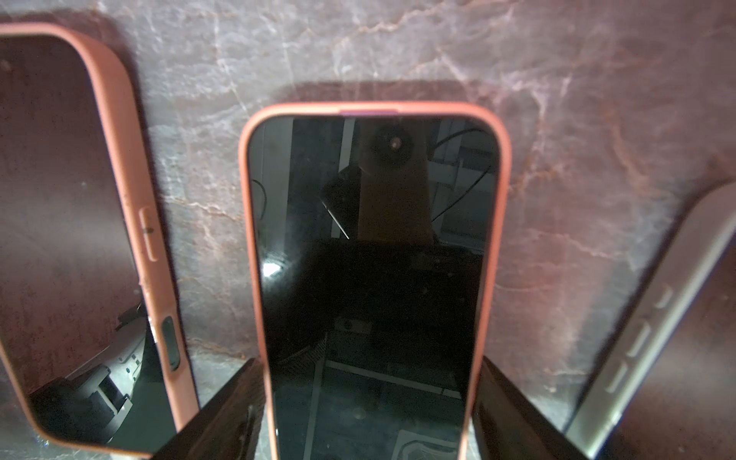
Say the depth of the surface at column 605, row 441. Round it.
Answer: 9cm
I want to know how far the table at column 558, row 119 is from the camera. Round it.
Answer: 7cm
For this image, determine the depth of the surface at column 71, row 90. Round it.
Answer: 8cm
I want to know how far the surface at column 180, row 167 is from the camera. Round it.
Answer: 9cm
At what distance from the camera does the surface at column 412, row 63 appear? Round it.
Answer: 7cm
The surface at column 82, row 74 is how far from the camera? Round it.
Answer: 8cm
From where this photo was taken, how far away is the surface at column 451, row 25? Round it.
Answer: 7cm
